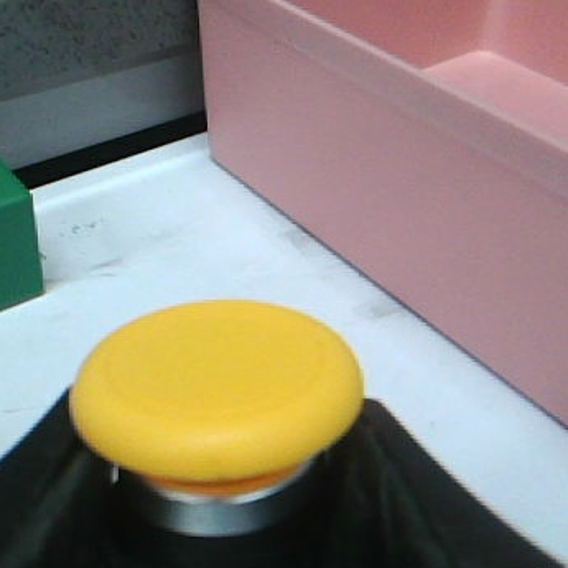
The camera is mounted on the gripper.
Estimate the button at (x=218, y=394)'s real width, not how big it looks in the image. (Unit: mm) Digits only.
37
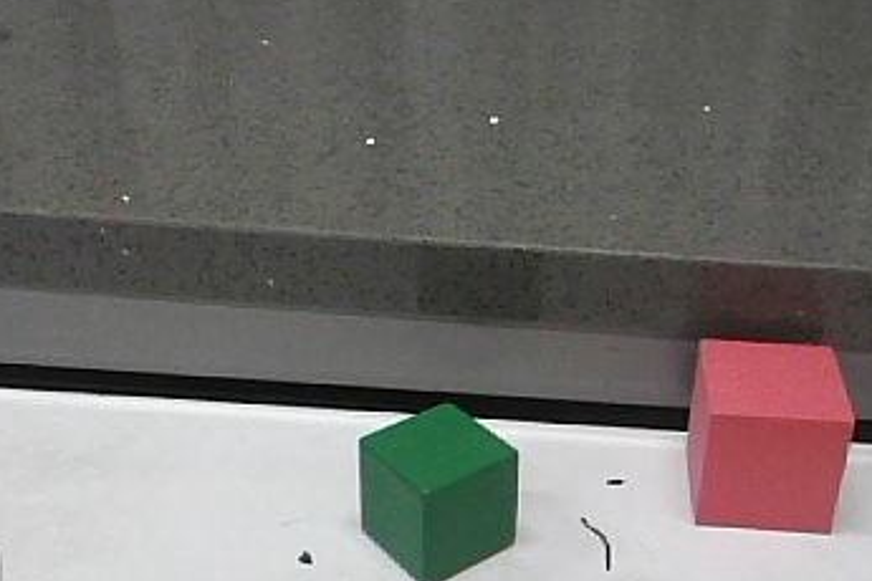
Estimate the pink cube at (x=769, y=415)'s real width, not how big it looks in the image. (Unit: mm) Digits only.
68
